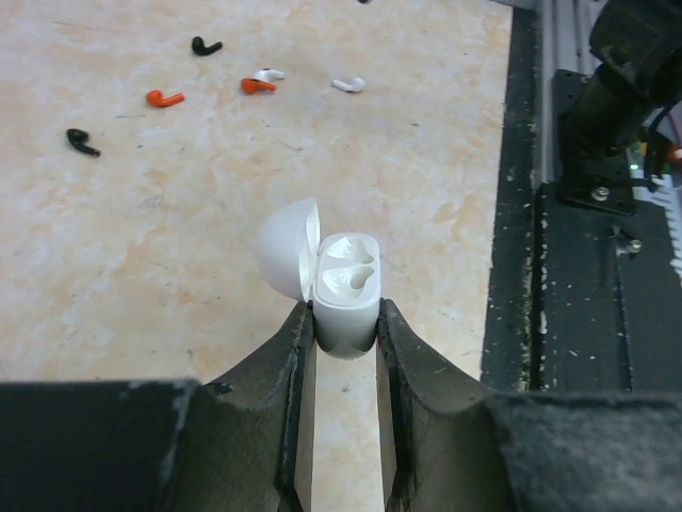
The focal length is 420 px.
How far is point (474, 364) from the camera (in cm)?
28.3
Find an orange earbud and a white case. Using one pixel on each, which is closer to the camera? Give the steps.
Orange earbud: pixel (155, 98), depth ≈ 36.9 cm
White case: pixel (337, 272), depth ≈ 13.2 cm
Comparison: 13.2 < 36.9
Closer to the camera: white case
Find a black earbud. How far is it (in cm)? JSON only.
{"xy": [77, 136], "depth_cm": 33.8}
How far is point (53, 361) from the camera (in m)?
0.253
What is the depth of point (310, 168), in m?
0.359
